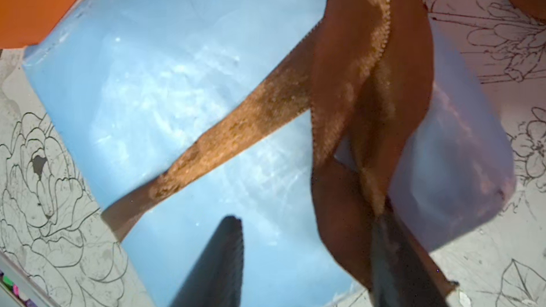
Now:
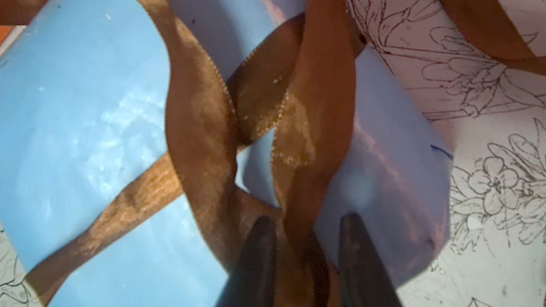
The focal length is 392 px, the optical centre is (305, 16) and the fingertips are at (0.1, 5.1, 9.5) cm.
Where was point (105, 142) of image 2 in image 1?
[181, 92]
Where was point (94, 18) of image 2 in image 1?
out of view
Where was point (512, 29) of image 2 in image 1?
out of view
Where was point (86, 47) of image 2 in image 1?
[162, 1]
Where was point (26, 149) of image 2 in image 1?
[103, 96]
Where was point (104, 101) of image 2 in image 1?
[180, 53]
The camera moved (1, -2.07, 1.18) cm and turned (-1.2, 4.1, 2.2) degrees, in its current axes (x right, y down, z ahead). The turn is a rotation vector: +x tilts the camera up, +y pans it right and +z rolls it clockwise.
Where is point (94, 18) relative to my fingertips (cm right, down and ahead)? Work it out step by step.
Same point in image 1: out of view, so can't triangulate
Depth ~ 12.9 cm
Right of the camera = (x - centre x) * depth / focal length = (94 - 305) * 12.9 / 392 = -6.9 cm
Down from the camera = (y - centre y) * depth / focal length = (18 - 16) * 12.9 / 392 = 0.1 cm
From the fingertips = (right, down, depth) - fingertips = (-6.9, 0.1, 12.9) - (0.1, 5.1, 9.5) = (-7.0, -5.0, 3.4) cm
If I closed now, would that point be between the fingertips? no
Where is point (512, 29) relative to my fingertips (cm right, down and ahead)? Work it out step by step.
Same point in image 1: out of view, so can't triangulate
Depth ~ 16.2 cm
Right of the camera = (x - centre x) * depth / focal length = (512 - 305) * 16.2 / 392 = 8.6 cm
Down from the camera = (y - centre y) * depth / focal length = (29 - 16) * 16.2 / 392 = 0.5 cm
From the fingertips = (right, down, depth) - fingertips = (8.6, 0.5, 16.2) - (0.1, 5.1, 9.5) = (8.5, -4.6, 6.7) cm
If I closed now, would that point be between the fingertips? no
